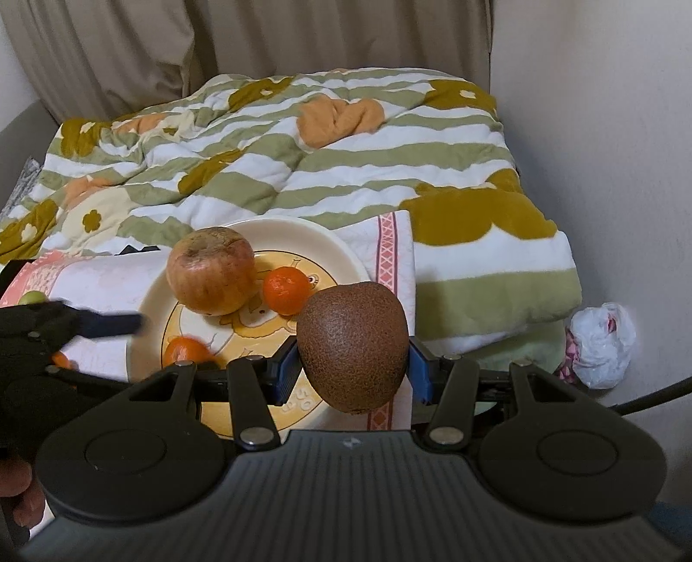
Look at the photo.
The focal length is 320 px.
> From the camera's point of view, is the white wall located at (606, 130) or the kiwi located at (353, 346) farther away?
white wall
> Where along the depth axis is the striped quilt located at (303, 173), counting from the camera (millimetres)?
690
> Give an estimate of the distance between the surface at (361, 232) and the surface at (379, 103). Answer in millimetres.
598
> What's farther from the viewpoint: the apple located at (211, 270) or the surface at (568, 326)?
surface at (568, 326)
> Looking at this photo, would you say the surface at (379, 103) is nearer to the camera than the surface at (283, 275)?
No
